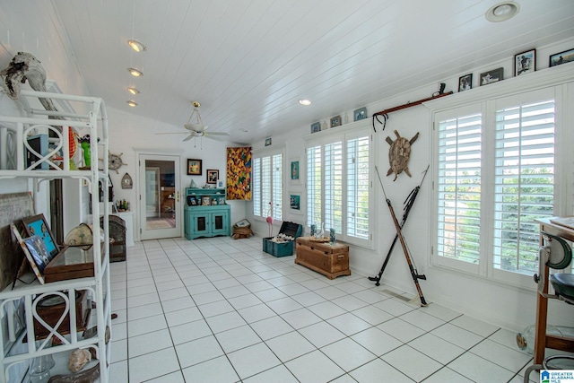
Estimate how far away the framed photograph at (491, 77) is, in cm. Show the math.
Opposite edges: (479, 80), (503, 73)
True span: about 24.2 cm
Apparent span = sqrt((503 - 479)^2 + (80 - 73)^2) = 25 px
Focal length: about 270 px
Distance from the camera = focal length * true span / apparent span = 270 * 24.2 / 25 = 261.4 cm
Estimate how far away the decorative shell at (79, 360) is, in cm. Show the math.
Opposite edges: (79, 348), (79, 371)
True span: about 16.9 cm
Apparent span = 371 - 348 = 23 px
Distance from the camera = focal length * true span / apparent span = 270 * 16.9 / 23 = 198.4 cm
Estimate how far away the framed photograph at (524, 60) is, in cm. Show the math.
Opposite edges: (535, 48), (514, 76)
True span: about 30.6 cm
Apparent span = sqrt((535 - 514)^2 + (76 - 48)^2) = 35 px
Distance from the camera = focal length * true span / apparent span = 270 * 30.6 / 35 = 236.1 cm
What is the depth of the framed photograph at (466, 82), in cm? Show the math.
Opposite edges: (472, 73), (458, 91)
True span: about 24.1 cm
Apparent span = sqrt((472 - 458)^2 + (91 - 73)^2) = 23 px
Distance from the camera = focal length * true span / apparent span = 270 * 24.1 / 23 = 282.9 cm
